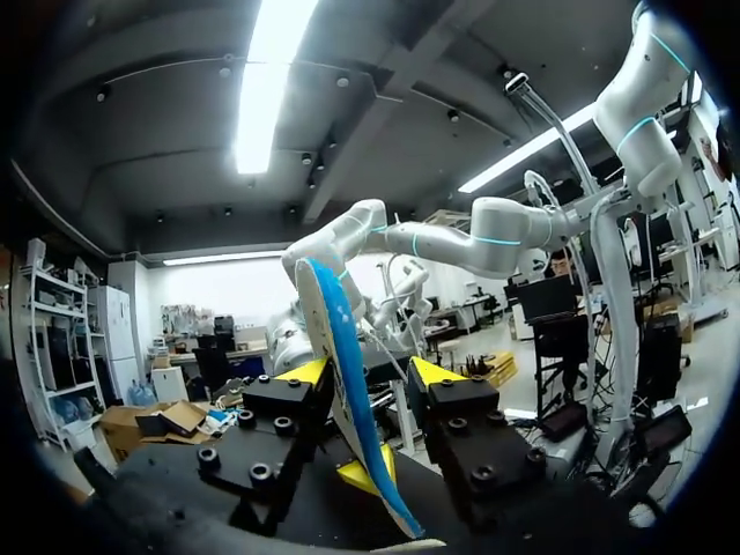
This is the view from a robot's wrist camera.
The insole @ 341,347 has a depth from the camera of 10.4 cm.
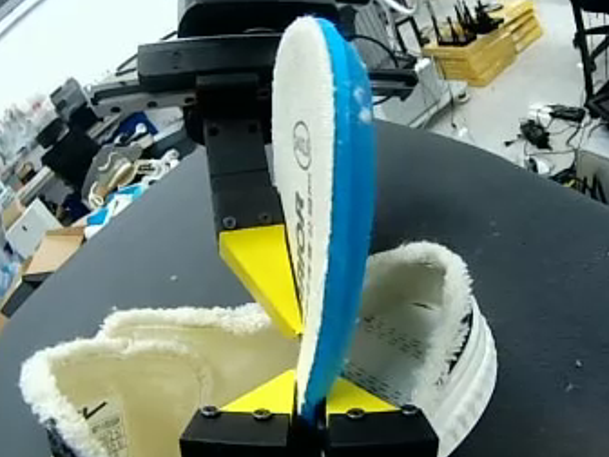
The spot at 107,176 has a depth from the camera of 131.4 cm.
